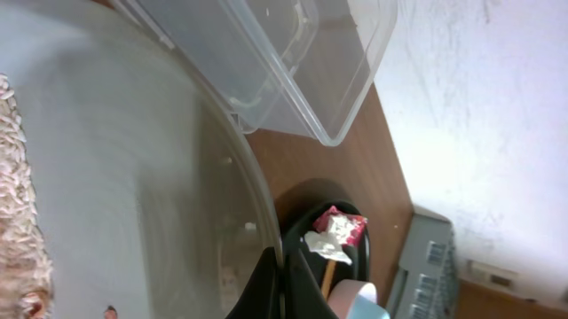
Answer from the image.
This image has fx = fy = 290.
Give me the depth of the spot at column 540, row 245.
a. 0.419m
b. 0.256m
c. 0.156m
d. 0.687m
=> d.
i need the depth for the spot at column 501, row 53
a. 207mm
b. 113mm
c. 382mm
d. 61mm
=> c.
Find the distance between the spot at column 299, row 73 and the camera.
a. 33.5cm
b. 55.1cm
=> a.
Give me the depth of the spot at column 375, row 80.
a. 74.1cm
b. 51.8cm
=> b.
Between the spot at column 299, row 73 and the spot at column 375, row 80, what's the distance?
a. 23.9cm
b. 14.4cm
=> a.
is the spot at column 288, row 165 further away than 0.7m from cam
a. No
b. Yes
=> a.
